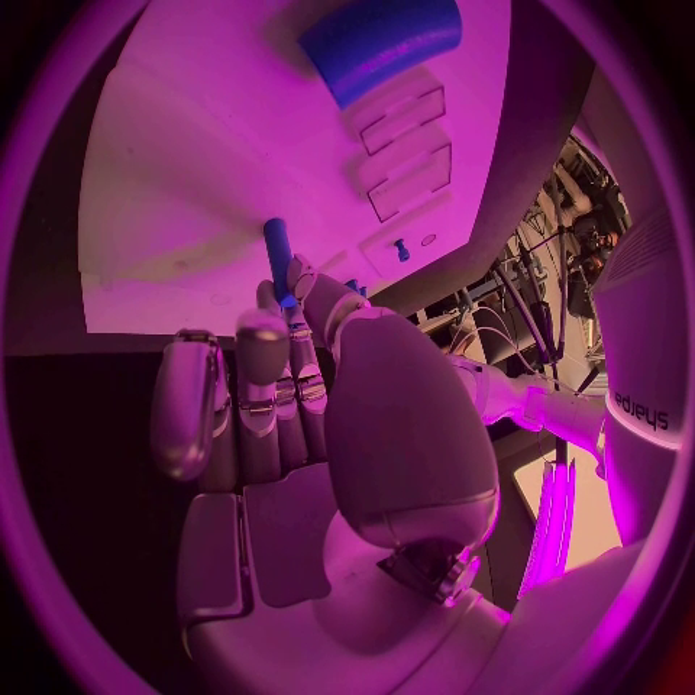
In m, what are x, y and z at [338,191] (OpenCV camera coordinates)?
(-0.003, -0.095, 0.132)

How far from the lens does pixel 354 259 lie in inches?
8.92

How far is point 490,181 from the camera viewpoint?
156mm

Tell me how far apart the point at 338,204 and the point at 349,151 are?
0.138 ft

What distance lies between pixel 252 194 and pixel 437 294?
58.2cm

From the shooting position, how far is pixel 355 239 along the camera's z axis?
0.633ft

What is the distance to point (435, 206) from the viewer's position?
17.4 cm

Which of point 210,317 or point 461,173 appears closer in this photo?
point 461,173

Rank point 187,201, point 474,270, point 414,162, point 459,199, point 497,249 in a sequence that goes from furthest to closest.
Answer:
point 474,270, point 497,249, point 459,199, point 414,162, point 187,201

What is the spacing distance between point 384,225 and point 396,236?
0.026 metres

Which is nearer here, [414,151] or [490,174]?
[414,151]

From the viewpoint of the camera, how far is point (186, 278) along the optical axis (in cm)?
13.6

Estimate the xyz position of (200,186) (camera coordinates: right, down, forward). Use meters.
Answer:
(-0.083, -0.076, 0.082)

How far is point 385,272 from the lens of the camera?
11.31 inches

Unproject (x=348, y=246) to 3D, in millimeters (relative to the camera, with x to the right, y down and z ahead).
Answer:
(7, -86, 201)

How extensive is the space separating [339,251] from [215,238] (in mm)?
125

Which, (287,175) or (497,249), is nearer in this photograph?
(287,175)

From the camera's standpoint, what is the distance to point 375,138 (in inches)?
3.49

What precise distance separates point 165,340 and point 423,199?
1.105 ft

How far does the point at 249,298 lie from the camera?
0.696 feet

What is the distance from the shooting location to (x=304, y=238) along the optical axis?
16.6 cm

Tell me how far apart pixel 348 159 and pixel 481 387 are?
0.384 meters

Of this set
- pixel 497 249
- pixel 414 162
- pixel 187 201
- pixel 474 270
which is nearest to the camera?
pixel 187 201
